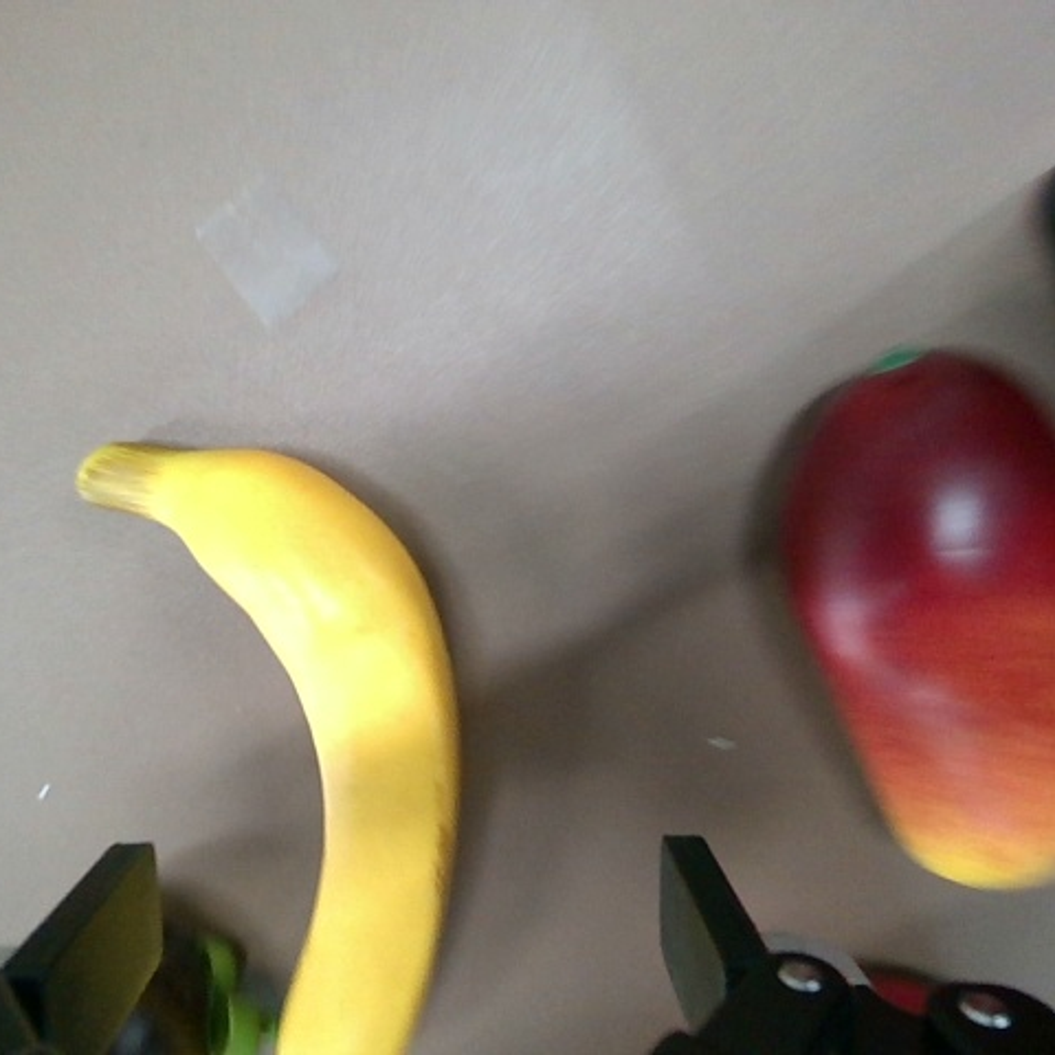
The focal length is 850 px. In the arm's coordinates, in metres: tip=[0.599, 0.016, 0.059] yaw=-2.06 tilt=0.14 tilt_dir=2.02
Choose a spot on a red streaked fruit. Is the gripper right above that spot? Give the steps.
Red streaked fruit: at (948, 554)
Going straight down, the gripper lands at: (436, 771)
Offset right in the image ≈ 0.100 m
Offset up in the image ≈ 0.057 m
Image right, in the arm's axes = (cos(yaw), sin(yaw)) = (cos(-2.06), sin(-2.06)) = (-0.470, -0.883)
Image up, in the arm's axes = (-sin(yaw), cos(yaw)) = (0.883, -0.470)
Move = offset right × image right + offset up × image up = 0.100 × (-0.470, -0.883) + 0.057 × (0.883, -0.470) = (0.003, -0.115) m
Target = tip + move = (0.599, 0.016) + (0.003, -0.115) = (0.602, -0.099) m
Distance to move = √(0.003² + (-0.115)²) = 0.115 m
Lined up (within 0.02 m)? 0.115 ≥ 0.02, so no
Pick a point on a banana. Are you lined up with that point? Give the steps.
Banana: at (297, 550)
Going straight down, the gripper lands at: (436, 771)
Offset right in the image ≈ -0.031 m
Offset up in the image ≈ 0.052 m
Image right, in the arm's axes = (cos(yaw), sin(yaw)) = (cos(-2.06), sin(-2.06)) = (-0.470, -0.883)
Image up, in the arm's axes = (-sin(yaw), cos(yaw)) = (0.883, -0.470)
Move = offset right × image right + offset up × image up = -0.031 × (-0.470, -0.883) + 0.052 × (0.883, -0.470) = (0.060, 0.003) m
Target = tip + move = (0.599, 0.016) + (0.060, 0.003) = (0.659, 0.019) m
Distance to move = √(0.060² + 0.003²) = 0.060 m
Lined up (within 0.02 m)? 0.060 ≥ 0.02, so no
